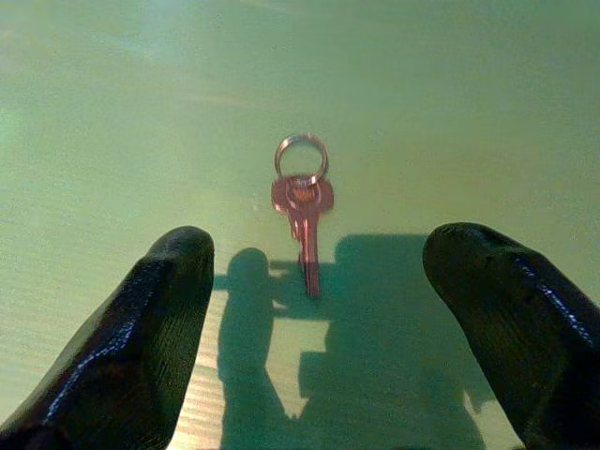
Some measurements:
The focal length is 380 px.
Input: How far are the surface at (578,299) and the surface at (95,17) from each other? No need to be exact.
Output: About 0.20 meters
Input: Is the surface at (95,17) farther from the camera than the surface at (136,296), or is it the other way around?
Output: The surface at (95,17)
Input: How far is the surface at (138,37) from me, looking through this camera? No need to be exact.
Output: About 0.17 meters
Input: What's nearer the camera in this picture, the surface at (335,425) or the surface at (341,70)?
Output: The surface at (335,425)
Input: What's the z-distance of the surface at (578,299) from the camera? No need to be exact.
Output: About 0.06 meters
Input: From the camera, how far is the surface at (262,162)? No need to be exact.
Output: About 0.14 meters
